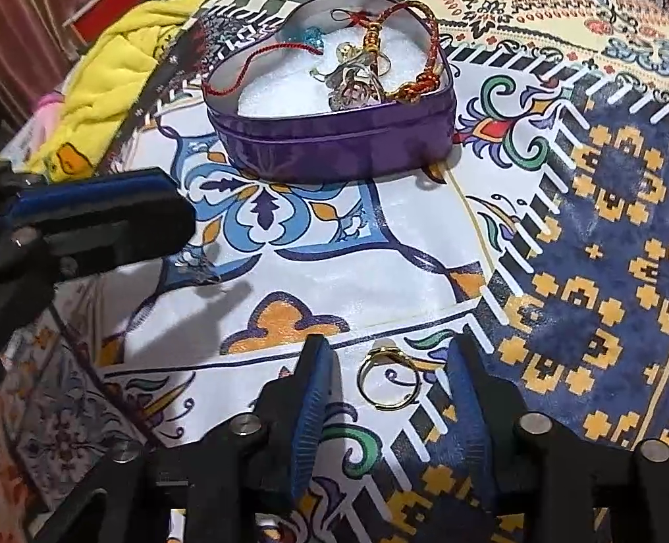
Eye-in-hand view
Q: is the camera less than 30 centimetres away from the surface at <403, 318>
Answer yes or no.
A: Yes.
Q: is the camera less than 71 centimetres away from the surface at <112, 37>
Answer yes or no.
A: Yes.
Q: is the camera less than 10 centimetres away from the surface at <562, 147>
Answer yes or no.
A: No.
